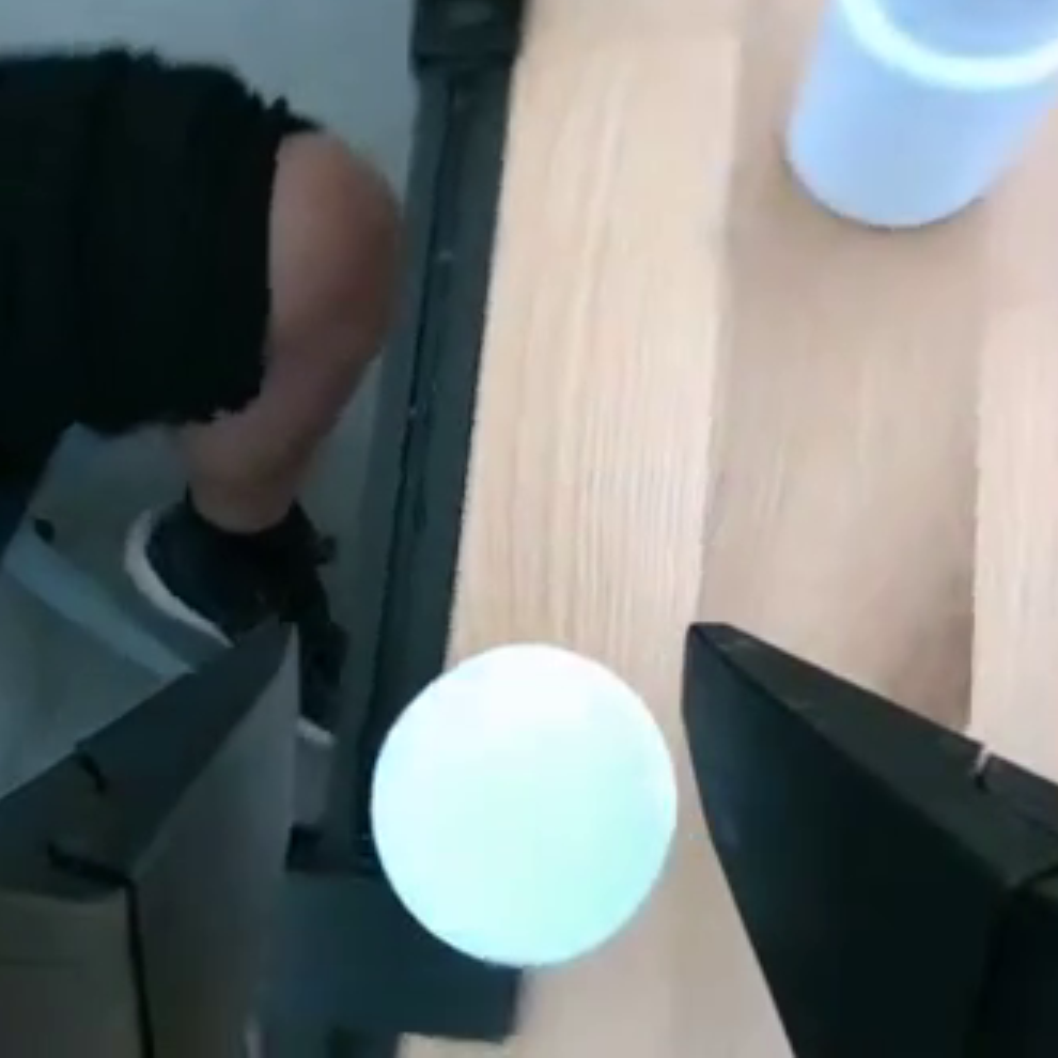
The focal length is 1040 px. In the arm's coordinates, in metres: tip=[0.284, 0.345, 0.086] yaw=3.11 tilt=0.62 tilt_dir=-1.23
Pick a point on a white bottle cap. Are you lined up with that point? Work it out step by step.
White bottle cap: at (524, 803)
Going straight down, the gripper lands at: (498, 666)
Gap right in the image: about 0.003 m
Gap up in the image: about -0.016 m
Image right, in the arm's axes = (cos(yaw), sin(yaw)) = (cos(3.11), sin(3.11)) = (-1.000, 0.032)
Image up, in the arm's axes = (-sin(yaw), cos(yaw)) = (-0.032, -1.000)
Move = gap right * image right + gap up * image up = 0.003 * (-1.000, 0.032) + (-0.016) * (-0.032, -1.000) = (-0.002, 0.016) m
Goal = tip + move = (0.284, 0.345) + (-0.002, 0.016) = (0.282, 0.361) m
Distance to move = sqrt((-0.002)^2 + 0.016^2) = 0.016 m
Lined up (within 0.02 m)? 0.016 < 0.02, so yes
